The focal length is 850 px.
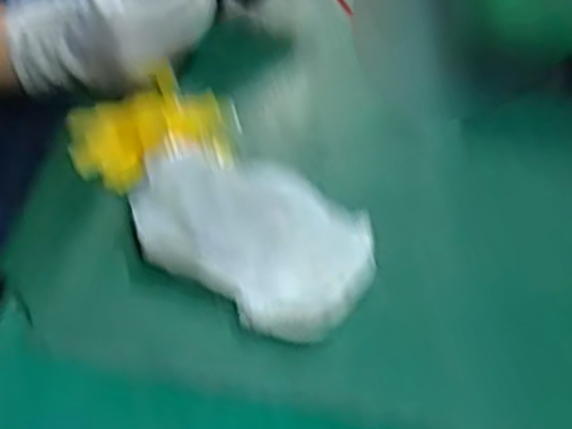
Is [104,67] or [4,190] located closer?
[104,67]

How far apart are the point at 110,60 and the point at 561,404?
1.092 feet

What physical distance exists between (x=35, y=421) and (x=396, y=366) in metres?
0.186

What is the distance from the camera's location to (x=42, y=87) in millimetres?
574

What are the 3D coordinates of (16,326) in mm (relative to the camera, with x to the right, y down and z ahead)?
(-136, 58, 425)

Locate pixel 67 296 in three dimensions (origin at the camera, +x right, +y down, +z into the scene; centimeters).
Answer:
(-11.6, 4.4, 44.6)

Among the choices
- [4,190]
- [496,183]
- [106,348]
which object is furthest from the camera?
[4,190]

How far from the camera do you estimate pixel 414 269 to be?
1.687ft

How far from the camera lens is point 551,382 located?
0.479 m

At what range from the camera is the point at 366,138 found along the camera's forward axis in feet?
2.124

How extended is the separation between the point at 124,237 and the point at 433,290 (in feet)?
0.579

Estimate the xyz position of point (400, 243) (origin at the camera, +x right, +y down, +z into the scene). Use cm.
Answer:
(6.7, 1.7, 53.2)

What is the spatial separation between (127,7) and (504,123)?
26.7 cm

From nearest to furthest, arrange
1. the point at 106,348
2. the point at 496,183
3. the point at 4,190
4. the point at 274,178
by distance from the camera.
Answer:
the point at 106,348
the point at 274,178
the point at 496,183
the point at 4,190

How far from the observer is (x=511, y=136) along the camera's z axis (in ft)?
1.965

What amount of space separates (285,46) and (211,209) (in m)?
0.201

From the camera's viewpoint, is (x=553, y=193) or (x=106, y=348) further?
(x=553, y=193)

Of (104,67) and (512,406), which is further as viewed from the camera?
(104,67)

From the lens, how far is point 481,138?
60.3cm

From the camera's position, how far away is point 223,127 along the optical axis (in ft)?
1.923

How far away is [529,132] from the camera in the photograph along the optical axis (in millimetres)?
602

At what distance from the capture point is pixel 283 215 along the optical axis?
1.647 feet

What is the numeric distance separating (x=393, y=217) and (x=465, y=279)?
5.9 centimetres
